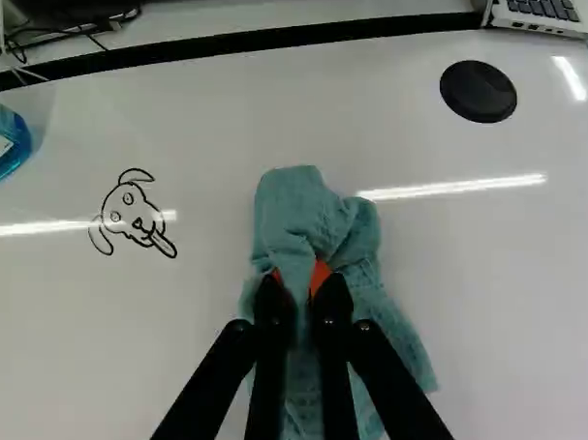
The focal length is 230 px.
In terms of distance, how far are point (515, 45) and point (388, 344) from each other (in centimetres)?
41.2

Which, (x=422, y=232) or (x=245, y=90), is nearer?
(x=422, y=232)

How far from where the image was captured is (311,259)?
14.5cm

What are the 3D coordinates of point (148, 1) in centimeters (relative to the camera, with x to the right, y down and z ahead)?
(-19.3, -29.2, 31.5)

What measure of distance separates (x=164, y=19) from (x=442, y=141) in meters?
0.375

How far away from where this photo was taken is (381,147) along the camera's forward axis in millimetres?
252

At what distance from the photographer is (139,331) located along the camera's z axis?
20.7cm

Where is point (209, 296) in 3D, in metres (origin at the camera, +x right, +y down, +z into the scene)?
(-0.078, 0.071, 0.214)

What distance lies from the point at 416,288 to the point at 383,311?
0.218 ft

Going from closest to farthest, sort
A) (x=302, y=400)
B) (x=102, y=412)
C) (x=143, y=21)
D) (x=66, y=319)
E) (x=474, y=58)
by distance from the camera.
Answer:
(x=302, y=400), (x=102, y=412), (x=66, y=319), (x=474, y=58), (x=143, y=21)

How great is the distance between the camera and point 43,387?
7.62 inches

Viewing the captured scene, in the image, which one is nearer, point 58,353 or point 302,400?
point 302,400

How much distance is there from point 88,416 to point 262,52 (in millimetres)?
409

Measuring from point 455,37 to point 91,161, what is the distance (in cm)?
46.2

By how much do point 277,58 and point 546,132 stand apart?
0.324 meters

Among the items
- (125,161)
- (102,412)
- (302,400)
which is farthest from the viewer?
(125,161)

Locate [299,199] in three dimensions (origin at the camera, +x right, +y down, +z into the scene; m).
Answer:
(0.004, -0.014, 0.166)

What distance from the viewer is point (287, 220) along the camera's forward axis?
155 mm

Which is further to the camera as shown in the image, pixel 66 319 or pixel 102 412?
pixel 66 319

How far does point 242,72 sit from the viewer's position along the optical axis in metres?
0.284

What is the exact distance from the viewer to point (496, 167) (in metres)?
0.241

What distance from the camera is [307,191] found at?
0.560 ft

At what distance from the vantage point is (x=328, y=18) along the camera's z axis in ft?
0.984
